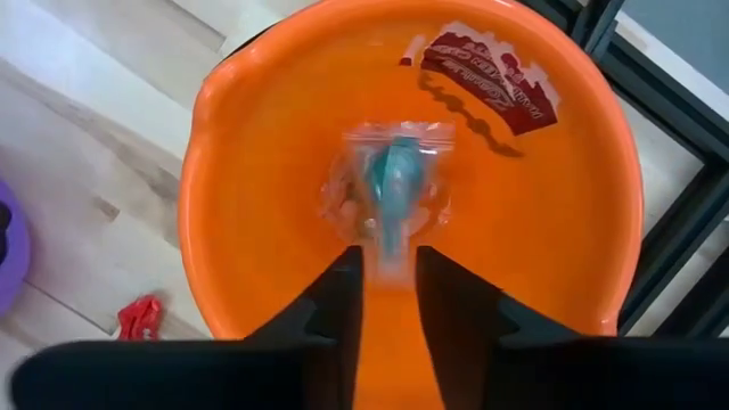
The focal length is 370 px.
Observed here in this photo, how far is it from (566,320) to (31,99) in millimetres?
352

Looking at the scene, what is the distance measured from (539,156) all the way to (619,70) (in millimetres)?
125

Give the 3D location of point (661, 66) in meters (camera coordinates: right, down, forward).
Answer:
(0.204, -0.092, 0.250)

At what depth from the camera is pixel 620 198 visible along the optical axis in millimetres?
135

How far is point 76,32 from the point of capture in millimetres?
250

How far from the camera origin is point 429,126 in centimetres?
23.5

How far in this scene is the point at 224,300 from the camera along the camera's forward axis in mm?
138

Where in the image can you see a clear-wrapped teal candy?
(392, 181)

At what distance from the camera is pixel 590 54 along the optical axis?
228 millimetres

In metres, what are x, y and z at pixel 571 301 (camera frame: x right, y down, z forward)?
(0.084, 0.040, 0.149)

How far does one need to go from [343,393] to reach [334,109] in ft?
0.530

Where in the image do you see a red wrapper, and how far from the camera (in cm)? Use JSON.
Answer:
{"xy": [490, 74], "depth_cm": 15.7}

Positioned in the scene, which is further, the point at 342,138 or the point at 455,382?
the point at 342,138

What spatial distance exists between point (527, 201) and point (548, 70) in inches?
2.94

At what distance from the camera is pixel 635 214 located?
133 millimetres

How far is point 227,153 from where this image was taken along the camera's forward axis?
0.450 ft

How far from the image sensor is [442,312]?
3.30 inches

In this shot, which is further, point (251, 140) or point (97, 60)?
point (97, 60)

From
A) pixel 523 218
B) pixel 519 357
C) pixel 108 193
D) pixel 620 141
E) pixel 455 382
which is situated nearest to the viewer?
pixel 519 357
